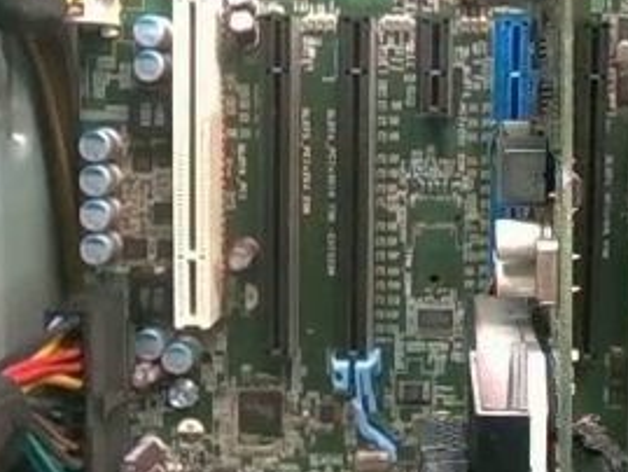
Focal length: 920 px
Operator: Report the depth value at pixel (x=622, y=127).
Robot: The depth is 9.3 inches.
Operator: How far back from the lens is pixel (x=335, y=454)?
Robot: About 10.3 inches.
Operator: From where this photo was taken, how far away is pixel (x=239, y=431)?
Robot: The depth is 10.4 inches.
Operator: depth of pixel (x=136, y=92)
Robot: It's 9.9 inches away.
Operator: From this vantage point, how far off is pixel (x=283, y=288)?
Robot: 9.9 inches, roughly.
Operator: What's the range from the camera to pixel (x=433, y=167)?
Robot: About 9.6 inches.
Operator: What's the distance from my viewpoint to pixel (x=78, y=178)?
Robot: Roughly 10.1 inches.
